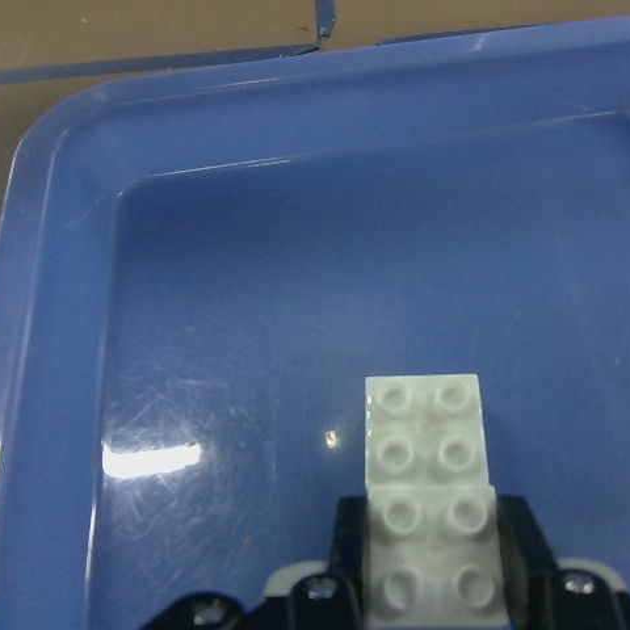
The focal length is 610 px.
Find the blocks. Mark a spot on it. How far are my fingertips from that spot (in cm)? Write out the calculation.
Where the fingertips would meet: at (432, 534), depth ≈ 16.0 cm
Blocks: at (423, 439), depth ≈ 16.3 cm
Ahead = object depth − fingertip depth = 16.3 − 16.0 = 0.3 cm
Right of the fingertips ≈ -0.2 cm
Down from the fingertips ≈ -2.4 cm
Straight-line distance = √(ahead² + right² + down²) = √(0.3² + (-0.2)² + (-2.4)²) = 2.4 cm
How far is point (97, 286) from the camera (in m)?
0.214
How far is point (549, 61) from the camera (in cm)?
23.8
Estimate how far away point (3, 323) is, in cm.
17.5
